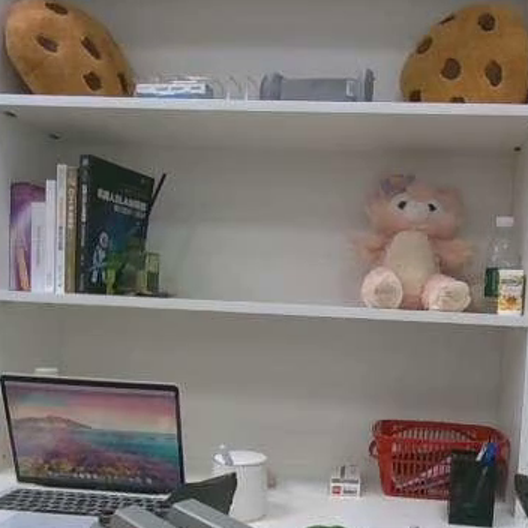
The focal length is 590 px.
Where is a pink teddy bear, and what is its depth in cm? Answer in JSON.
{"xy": [413, 248], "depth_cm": 109.2}
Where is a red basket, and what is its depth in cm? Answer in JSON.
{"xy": [413, 450], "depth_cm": 105.5}
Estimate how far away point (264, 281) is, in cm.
123.7
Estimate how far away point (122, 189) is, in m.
1.154
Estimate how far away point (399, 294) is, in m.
1.017
